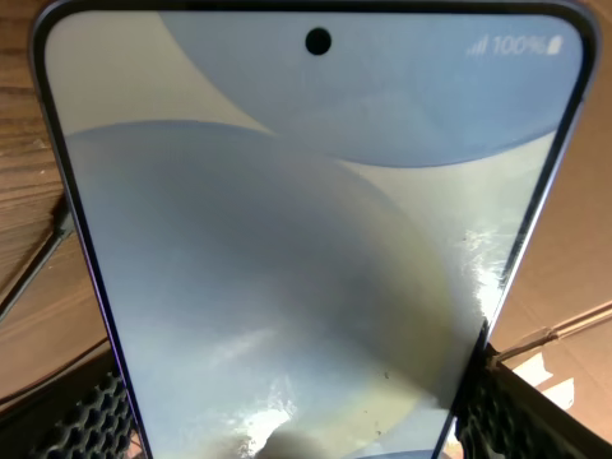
What's the distance to the spot at pixel 18,330 from the camera position? (Unit: centimetres)
22.2
how far apart the spot at pixel 431,225 and the spot at pixel 593,205
(Unit: centimetres)
83.0
Estimate the depth separation of the spot at pixel 593,205 relative to the spot at pixel 431,225. (Unit: centimetres)
67.8
Find the distance between the spot at pixel 597,429 and the spot at pixel 481,256. (Unit: centimetres)
103.1
How far off is the spot at pixel 351,305 from the spot at pixel 310,304? (Unit: centimetres)
0.7
Which one is more distant from the lens: the spot at pixel 310,304 or the spot at pixel 597,429?
spot at pixel 597,429
